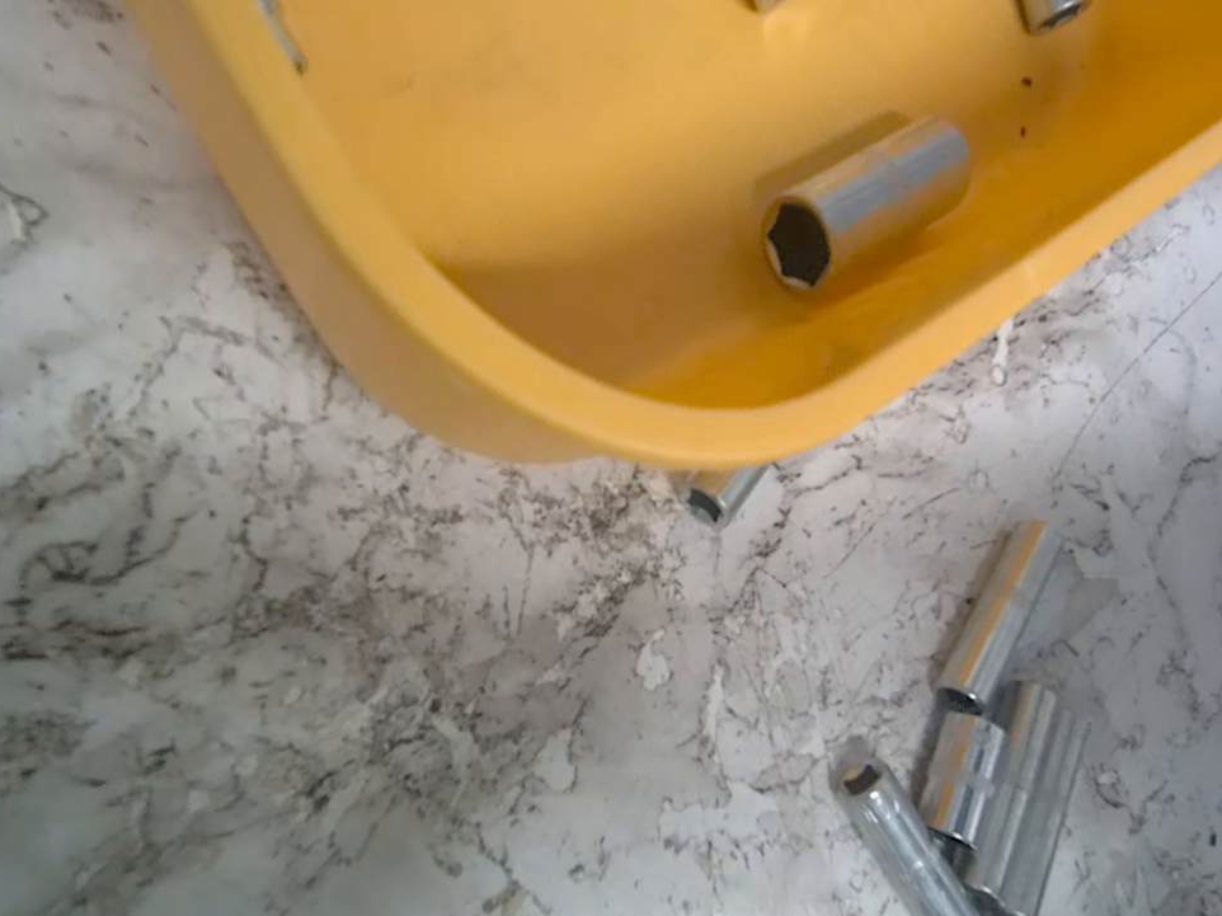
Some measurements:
<question>Measure longest side of the thin socket at (877,197).</question>
<answer>47 mm</answer>
